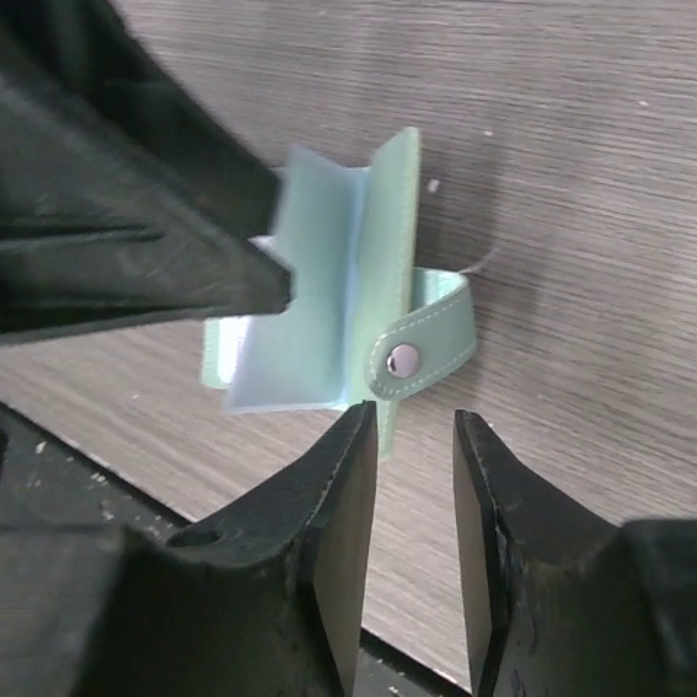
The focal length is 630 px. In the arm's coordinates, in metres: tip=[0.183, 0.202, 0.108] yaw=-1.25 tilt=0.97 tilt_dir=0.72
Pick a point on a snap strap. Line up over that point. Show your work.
Snap strap: at (430, 337)
Where the gripper would land: (539, 394)
Offset right in the image ≈ -0.019 m
Offset up in the image ≈ 0.021 m
Image right, in the arm's axes = (cos(yaw), sin(yaw)) = (cos(-1.25), sin(-1.25)) = (0.315, -0.949)
Image up, in the arm's axes = (-sin(yaw), cos(yaw)) = (0.949, 0.315)
Move = offset right * image right + offset up * image up = -0.019 * (0.315, -0.949) + 0.021 * (0.949, 0.315) = (0.014, 0.025) m
New position = tip + move = (0.183, 0.202) + (0.014, 0.025) = (0.197, 0.227) m
Length of the move = sqrt(0.014^2 + 0.025^2) = 0.029 m
Lined up before moving (within 0.02 m)? 0.029 >= 0.02, so no
